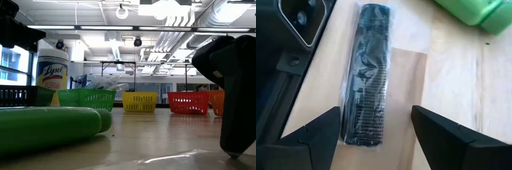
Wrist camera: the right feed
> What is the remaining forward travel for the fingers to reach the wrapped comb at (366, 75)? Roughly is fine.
To be level with the wrapped comb at (366, 75), the gripper must still advance 0.02 m.
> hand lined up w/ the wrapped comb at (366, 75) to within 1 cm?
No.
